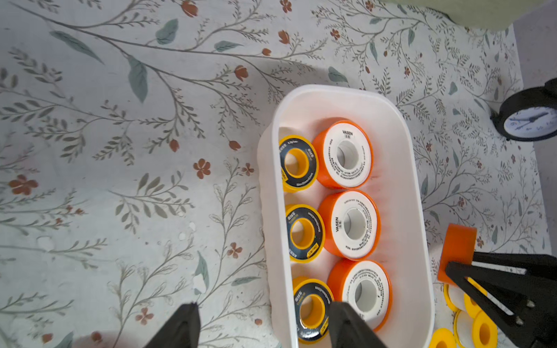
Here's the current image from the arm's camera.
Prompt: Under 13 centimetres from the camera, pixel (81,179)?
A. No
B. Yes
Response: A

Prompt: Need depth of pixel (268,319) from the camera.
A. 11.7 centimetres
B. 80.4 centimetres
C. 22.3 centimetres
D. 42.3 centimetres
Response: C

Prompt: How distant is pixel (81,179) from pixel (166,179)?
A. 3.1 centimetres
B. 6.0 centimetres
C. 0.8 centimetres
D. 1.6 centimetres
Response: B

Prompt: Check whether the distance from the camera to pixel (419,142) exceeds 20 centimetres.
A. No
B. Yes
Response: B

